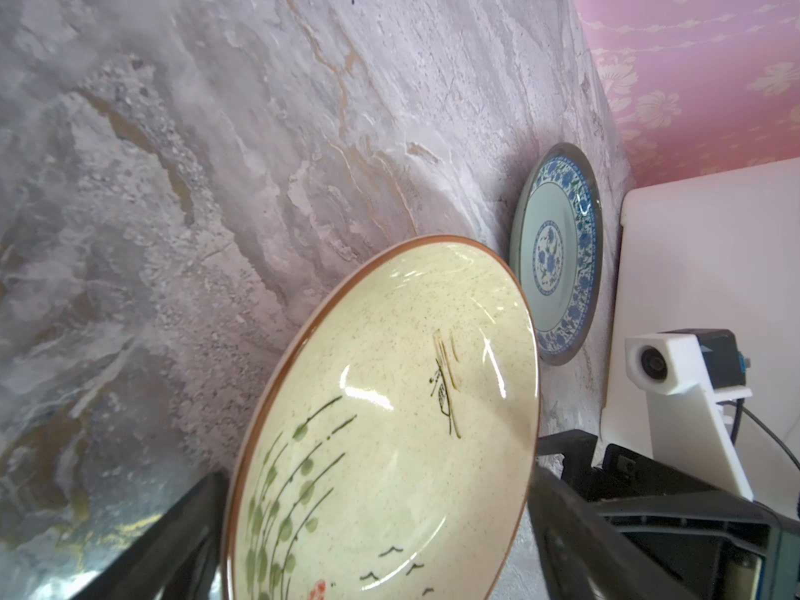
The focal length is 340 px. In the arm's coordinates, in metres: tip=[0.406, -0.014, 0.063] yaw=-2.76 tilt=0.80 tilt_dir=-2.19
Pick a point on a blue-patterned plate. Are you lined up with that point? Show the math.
Blue-patterned plate: pixel (558, 221)
Going straight down, the gripper lands at: (303, 435)
Offset right in the picture ≈ 0.227 m
Offset up in the picture ≈ 0.093 m
Picture right, in the arm's axes = (cos(yaw), sin(yaw)) = (cos(-2.76), sin(-2.76)) = (-0.928, -0.372)
Picture up, in the arm's axes = (-sin(yaw), cos(yaw)) = (0.372, -0.928)
Move = offset right · picture right + offset up · picture up = 0.227 · (-0.928, -0.372) + 0.093 · (0.372, -0.928) = (-0.176, -0.171) m
Target = tip + move = (0.406, -0.014) + (-0.176, -0.171) = (0.230, -0.185) m
Length of the move = √((-0.176)² + (-0.171)²) = 0.245 m
Lined up (within 0.02 m)? 0.245 ≥ 0.02, so no
